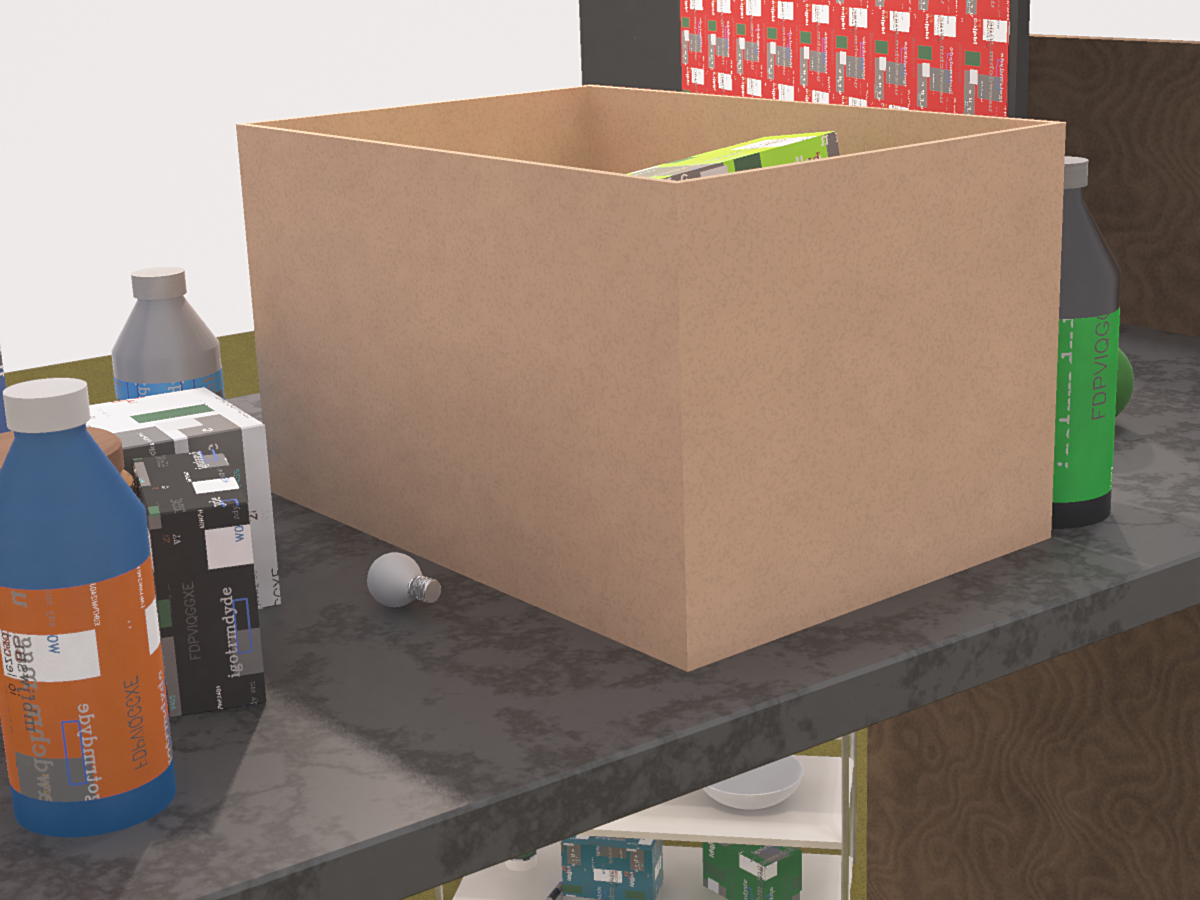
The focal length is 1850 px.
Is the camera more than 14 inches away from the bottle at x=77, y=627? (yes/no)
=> yes
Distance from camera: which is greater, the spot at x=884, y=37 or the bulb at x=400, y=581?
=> the spot at x=884, y=37
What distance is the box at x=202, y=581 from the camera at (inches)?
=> Approximately 31.1 inches.
